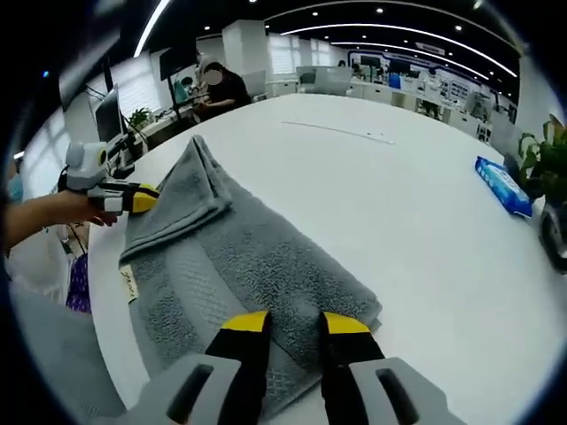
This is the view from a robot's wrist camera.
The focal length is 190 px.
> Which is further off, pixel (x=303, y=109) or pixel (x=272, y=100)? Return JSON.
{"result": "pixel (x=272, y=100)"}
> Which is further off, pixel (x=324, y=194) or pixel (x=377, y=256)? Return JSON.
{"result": "pixel (x=324, y=194)"}
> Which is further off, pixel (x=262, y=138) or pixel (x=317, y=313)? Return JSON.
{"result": "pixel (x=262, y=138)"}
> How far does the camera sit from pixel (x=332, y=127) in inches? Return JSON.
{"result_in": 15.5}
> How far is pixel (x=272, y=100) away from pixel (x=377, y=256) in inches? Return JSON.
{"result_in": 38.5}
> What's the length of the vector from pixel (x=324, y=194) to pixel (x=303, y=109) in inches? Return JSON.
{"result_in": 20.6}
